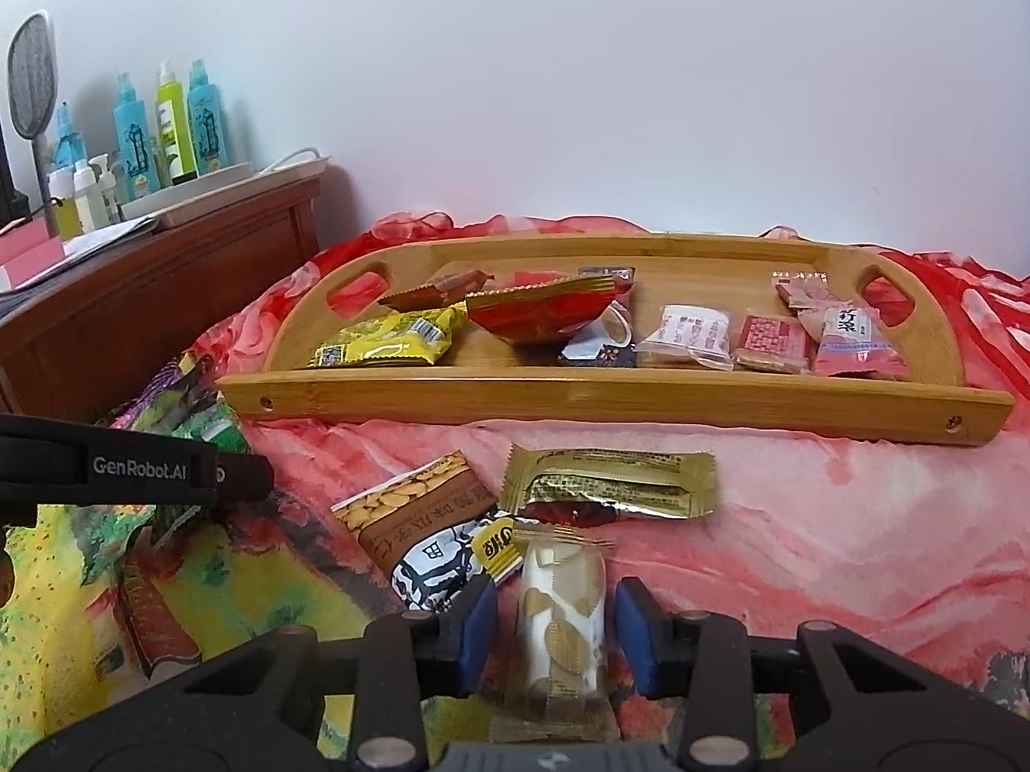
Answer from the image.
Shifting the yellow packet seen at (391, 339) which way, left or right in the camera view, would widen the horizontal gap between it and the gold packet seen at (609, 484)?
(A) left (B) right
(A)
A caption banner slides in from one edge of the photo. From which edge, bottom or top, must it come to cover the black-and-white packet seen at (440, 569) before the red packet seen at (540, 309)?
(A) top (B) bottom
(B)
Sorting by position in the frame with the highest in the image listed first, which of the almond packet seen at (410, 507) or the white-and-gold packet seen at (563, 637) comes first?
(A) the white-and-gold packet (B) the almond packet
(B)
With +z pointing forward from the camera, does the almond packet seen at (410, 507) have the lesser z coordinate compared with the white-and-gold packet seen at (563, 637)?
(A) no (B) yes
(A)
